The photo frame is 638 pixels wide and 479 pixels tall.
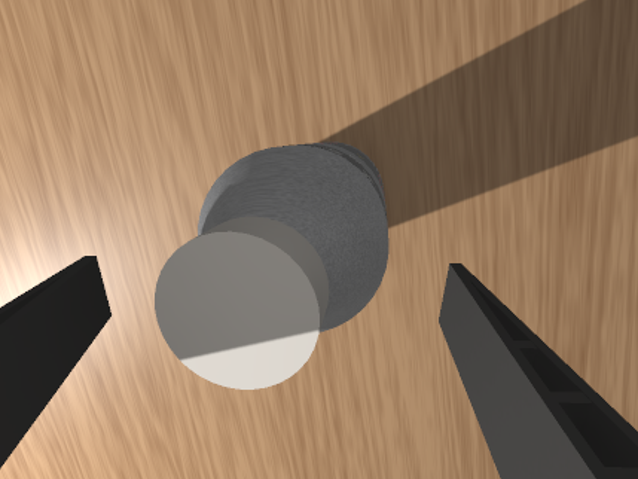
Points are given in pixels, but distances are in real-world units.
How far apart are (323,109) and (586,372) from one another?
201mm

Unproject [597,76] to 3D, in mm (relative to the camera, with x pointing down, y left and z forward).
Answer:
(-74, -126, 179)

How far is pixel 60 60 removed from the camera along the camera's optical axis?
213 mm

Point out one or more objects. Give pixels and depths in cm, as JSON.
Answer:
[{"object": "bottle", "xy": [266, 271], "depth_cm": 6.6}]

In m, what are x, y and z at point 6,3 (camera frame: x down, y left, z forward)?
(-0.124, 0.164, 0.210)

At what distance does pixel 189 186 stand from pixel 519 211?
0.576ft

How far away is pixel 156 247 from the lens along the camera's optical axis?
23.3 centimetres

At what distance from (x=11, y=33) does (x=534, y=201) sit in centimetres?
28.8

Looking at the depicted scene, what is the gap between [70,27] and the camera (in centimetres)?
20.8

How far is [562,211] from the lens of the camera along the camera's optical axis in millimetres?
196

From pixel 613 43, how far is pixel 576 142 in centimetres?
4.3

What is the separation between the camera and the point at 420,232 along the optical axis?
8.20 inches

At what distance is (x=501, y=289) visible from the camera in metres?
0.210

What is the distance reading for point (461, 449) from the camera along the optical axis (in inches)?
9.35

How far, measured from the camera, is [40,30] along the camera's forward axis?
211 millimetres
